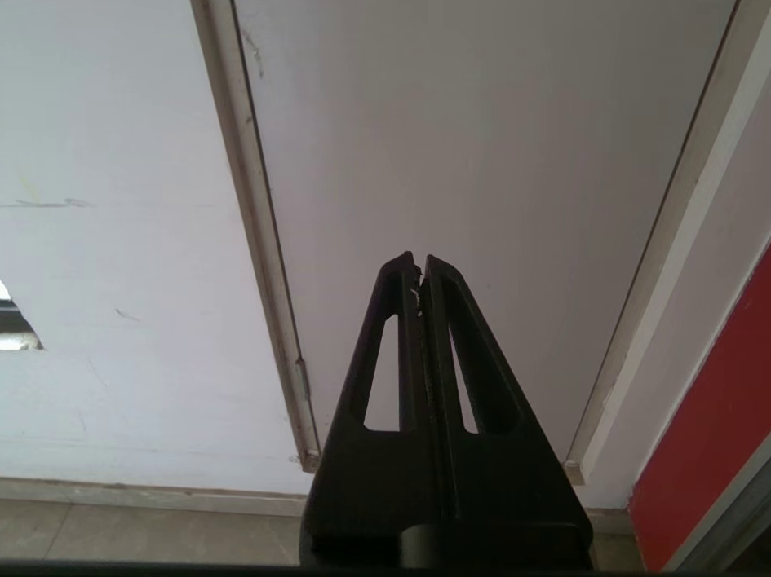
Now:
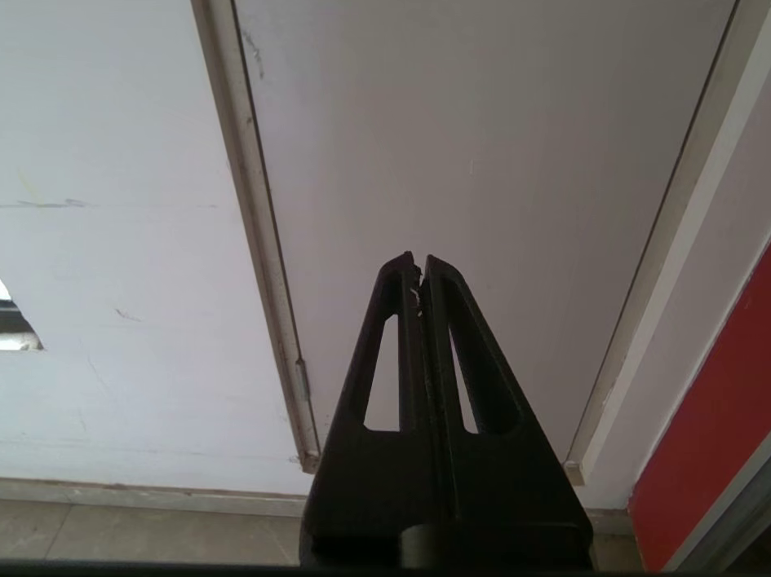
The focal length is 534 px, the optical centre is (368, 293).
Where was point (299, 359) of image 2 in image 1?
[298, 359]
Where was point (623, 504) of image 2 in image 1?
[623, 504]
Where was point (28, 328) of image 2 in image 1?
[27, 328]
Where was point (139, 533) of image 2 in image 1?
[140, 532]
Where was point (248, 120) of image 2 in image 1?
[247, 119]
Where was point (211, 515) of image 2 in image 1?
[211, 514]
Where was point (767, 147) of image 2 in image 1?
[768, 147]
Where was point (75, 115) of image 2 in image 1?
[74, 115]
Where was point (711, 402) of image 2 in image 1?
[712, 402]
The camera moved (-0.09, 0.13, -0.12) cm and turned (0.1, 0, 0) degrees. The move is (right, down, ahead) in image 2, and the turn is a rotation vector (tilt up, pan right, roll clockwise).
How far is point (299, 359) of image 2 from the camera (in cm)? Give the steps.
Same point in image 1: (298, 359)
Lens distortion: small
With the camera's turn undone = (298, 359) rotated by (-0.1, 0, 0) degrees = (298, 360)
Parallax in x = 298 - 299 = -1 px, too small to triangulate
Depth by eye ≈ 92.3 cm
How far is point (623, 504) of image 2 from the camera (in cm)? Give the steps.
Same point in image 1: (623, 504)
Lens distortion: small
With the camera's turn undone = (623, 504) rotated by (-0.1, 0, 0) degrees = (623, 505)
Parallax in y = 505 - 504 = 1 px, too small to triangulate
Depth by eye ≈ 109.6 cm
